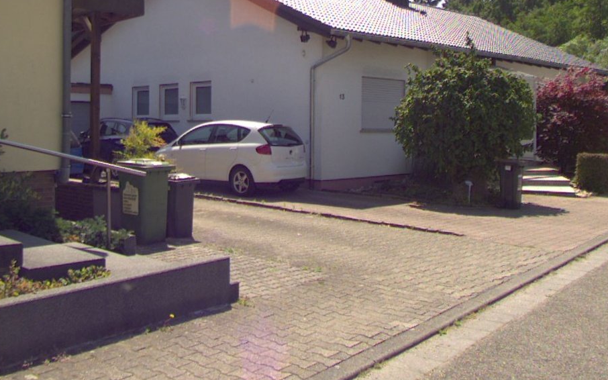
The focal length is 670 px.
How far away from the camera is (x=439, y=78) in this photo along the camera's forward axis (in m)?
13.9

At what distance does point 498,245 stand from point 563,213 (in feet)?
13.2

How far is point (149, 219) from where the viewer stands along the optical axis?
8546 mm

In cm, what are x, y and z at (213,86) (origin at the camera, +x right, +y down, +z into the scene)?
(-250, -272, 1807)

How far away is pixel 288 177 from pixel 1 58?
7601mm

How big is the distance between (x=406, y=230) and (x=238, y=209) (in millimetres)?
3319

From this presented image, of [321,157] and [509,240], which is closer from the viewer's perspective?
[509,240]

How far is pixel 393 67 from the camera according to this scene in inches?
694

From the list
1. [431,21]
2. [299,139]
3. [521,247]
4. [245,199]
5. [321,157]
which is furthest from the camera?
[431,21]

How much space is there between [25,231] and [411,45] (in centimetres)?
1315

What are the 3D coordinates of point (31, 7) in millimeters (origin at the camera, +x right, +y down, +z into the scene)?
(-3291, -2124, 7566)

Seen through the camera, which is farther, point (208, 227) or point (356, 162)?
point (356, 162)

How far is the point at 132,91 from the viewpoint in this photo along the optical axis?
20741 millimetres

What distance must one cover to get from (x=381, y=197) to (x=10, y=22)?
9002 mm

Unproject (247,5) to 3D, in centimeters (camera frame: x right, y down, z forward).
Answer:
(-145, -463, 1698)

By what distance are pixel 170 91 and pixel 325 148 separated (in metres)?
6.14

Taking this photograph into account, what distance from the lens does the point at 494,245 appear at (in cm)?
926

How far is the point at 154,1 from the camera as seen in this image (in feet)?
64.6

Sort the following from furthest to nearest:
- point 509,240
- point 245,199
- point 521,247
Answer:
point 245,199, point 509,240, point 521,247

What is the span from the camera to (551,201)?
14608 millimetres

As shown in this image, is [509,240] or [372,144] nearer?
[509,240]

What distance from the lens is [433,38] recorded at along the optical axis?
17.4m

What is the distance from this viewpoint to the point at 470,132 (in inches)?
531
